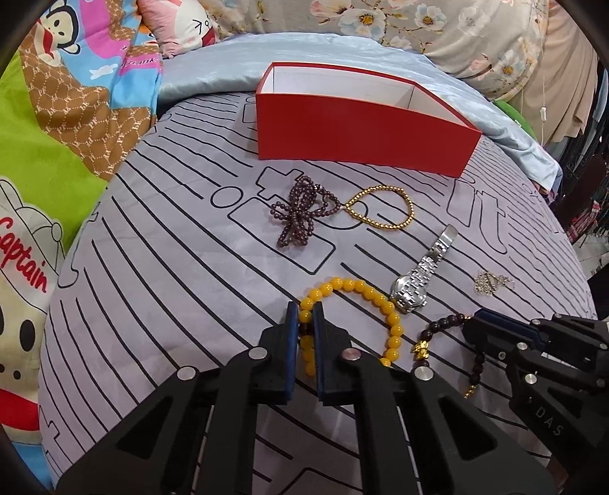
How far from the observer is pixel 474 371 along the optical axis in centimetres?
10.8

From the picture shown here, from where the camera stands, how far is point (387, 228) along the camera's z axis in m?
0.17

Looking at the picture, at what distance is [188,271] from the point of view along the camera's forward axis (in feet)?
0.44

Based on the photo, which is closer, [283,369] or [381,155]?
[283,369]

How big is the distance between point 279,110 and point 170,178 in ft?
0.37

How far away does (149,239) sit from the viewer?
145mm

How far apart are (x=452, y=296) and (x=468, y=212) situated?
0.347 ft

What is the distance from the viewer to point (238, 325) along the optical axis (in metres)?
0.12

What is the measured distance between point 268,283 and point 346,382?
0.08 metres

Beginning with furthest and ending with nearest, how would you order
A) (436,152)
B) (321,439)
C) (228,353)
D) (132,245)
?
(436,152), (132,245), (228,353), (321,439)

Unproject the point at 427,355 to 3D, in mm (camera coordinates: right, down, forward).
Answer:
(73, 64, 116)

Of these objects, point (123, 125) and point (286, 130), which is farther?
point (123, 125)

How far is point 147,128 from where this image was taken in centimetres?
27.6

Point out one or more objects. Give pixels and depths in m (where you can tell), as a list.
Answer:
- silver flower pendant (488, 281): 0.149 m
- colourful cartoon blanket (57, 126)
- floral pillow (437, 30)
- silver watch (418, 277): 0.144 m
- yellow bead bracelet (365, 293)
- purple bead strand (300, 211)

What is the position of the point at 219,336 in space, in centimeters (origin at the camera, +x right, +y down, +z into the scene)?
(-4.7, 4.9, 11.6)

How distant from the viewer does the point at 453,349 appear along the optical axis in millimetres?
118

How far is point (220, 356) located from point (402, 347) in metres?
0.10

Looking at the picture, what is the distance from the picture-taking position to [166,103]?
0.30 m
